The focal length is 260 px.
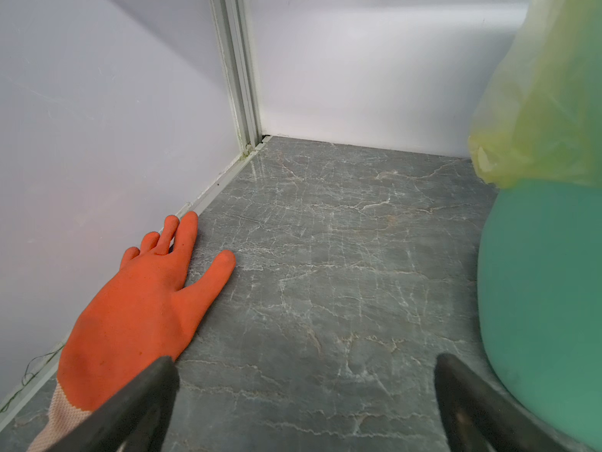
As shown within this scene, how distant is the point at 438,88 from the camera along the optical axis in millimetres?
363

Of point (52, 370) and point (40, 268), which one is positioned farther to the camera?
point (40, 268)

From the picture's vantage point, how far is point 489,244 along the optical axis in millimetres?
195

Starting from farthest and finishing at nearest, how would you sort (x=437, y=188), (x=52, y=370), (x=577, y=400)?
(x=437, y=188) → (x=52, y=370) → (x=577, y=400)

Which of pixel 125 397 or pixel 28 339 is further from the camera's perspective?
pixel 28 339

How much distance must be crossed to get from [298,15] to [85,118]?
29.9 cm

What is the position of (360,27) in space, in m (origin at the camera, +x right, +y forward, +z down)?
(0.081, 0.352, -0.253)

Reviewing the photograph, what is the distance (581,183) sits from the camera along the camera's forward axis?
0.344ft

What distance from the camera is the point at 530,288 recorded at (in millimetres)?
143

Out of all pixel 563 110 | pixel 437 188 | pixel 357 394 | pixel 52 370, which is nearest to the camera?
pixel 563 110

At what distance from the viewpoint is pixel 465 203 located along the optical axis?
30.6 centimetres

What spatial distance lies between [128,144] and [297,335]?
26.9 centimetres

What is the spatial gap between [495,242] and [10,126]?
0.38m

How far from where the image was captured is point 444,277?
0.773 feet

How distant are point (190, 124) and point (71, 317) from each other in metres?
0.26

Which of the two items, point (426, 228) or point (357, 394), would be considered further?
point (426, 228)

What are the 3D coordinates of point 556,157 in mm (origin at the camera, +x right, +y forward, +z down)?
(109, 112, -28)

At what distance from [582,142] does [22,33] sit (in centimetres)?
35.5

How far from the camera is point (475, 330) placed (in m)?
0.20

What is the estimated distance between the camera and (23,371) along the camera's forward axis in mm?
232

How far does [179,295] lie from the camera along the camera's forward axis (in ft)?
0.70

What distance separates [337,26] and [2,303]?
1.514ft

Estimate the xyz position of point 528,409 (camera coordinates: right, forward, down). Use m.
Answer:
(0.139, 0.160, 0.105)
